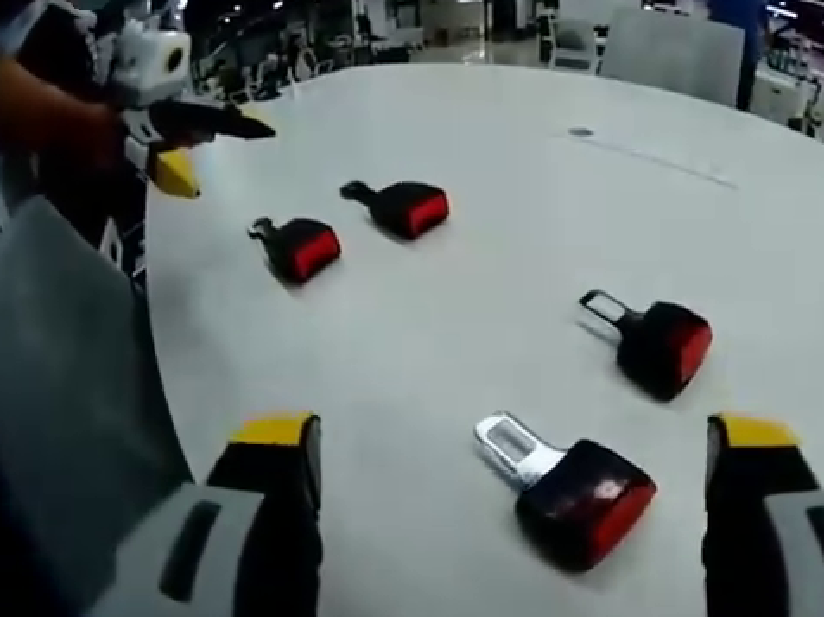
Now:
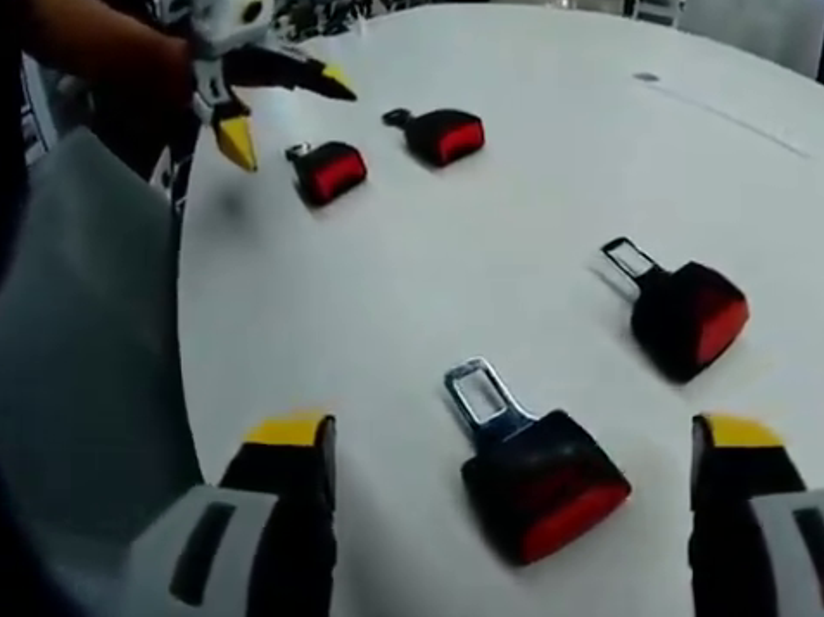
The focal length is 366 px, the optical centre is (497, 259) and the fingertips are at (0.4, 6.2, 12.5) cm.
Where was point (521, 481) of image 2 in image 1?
[568, 499]
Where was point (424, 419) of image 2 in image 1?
[461, 469]
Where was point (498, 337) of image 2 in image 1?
[504, 388]
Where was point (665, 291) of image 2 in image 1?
[641, 329]
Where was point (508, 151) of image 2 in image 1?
[471, 217]
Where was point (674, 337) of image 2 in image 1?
[657, 367]
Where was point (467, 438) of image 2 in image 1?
[507, 478]
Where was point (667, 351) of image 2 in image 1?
[653, 379]
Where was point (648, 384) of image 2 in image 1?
[641, 407]
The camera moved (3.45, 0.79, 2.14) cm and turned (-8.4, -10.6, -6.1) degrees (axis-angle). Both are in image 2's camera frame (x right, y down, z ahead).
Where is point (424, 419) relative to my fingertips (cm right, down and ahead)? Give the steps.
Match in image 1: (461, 469)
Lens distortion: large, but it has little effect on this depth
Corrected for the turn = (461, 469) rotated by (8.4, 10.6, 6.1) degrees = (511, 401)
Disparity in x = 511 − 424 = 87 px
Pixels from centre = 511 − 497 = 14 px
Depth = (focal length × move right − pixels from centre × move ahead) ÷ disparity = (366 × 3.45 − 14 × 2.14) ÷ 87 = (1262.7 − 29.96) ÷ 87 = 1232.74 ÷ 87 = 14.2 cm
Right of the camera ≈ -3.1 cm
Down from the camera ≈ 6.7 cm
Offset = (right, down, depth) − fingertips = (-3.1, 6.7, 14.2) − (0.4, 6.2, 12.5) = (-3.5, 0.5, 1.7) cm
Between the fingers? no
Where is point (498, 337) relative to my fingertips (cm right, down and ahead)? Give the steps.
Match in image 1: (504, 388)
Lens distortion: small
Corrected for the turn = (504, 388) rotated by (8.4, 10.6, 6.1) degrees = (560, 335)
Disparity in x = 560 − 498 = 62 px
Pixels from centre = 560 − 497 = 63 px
Depth = (focal length × move right − pixels from centre × move ahead) ÷ disparity = (366 × 3.45 − 63 × 2.14) ÷ 62 = (1262.7 − 134.82) ÷ 62 = 1127.88 ÷ 62 = 18.2 cm
Right of the camera = (x − centre x) × depth ÷ focal length = (498 − 497) × 18.2 ÷ 366 = 0.0 cm
Down from the camera = (y − centre y) × depth ÷ focal length = (337 − 259) × 18.2 ÷ 366 = 3.9 cm
Offset = (right, down, depth) − fingertips = (0.0, 3.9, 18.2) − (0.4, 6.2, 12.5) = (-0.4, -2.3, 5.7) cm
Between the fingers? no
